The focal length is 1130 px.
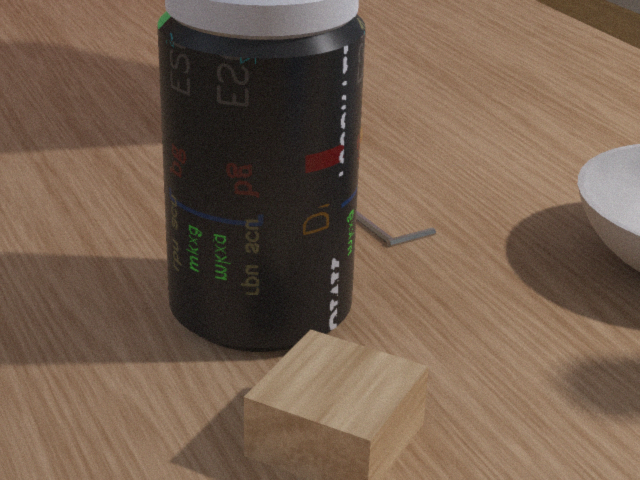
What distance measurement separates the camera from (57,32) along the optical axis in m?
0.81

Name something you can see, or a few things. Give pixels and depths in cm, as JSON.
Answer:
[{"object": "hex key", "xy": [397, 239], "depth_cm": 54.5}]

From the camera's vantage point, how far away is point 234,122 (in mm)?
409

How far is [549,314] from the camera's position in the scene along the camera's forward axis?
19.49 inches

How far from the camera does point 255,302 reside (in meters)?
0.45

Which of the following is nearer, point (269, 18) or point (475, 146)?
point (269, 18)

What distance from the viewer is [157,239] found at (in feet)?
1.79

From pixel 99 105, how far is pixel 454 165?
0.22 m

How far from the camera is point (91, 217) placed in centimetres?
56.3

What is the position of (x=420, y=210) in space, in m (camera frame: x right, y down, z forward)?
(0.051, -0.015, 0.580)

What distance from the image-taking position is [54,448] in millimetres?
406

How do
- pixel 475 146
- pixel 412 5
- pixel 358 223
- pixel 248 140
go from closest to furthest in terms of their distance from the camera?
pixel 248 140 → pixel 358 223 → pixel 475 146 → pixel 412 5

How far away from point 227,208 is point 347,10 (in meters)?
0.09

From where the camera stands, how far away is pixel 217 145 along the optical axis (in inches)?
16.37

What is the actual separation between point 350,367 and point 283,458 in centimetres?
4.1

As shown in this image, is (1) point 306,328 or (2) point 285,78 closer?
(2) point 285,78

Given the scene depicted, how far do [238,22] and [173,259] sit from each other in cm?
11.0

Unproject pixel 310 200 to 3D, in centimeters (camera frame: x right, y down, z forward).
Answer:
(-0.4, -1.5, 43.0)
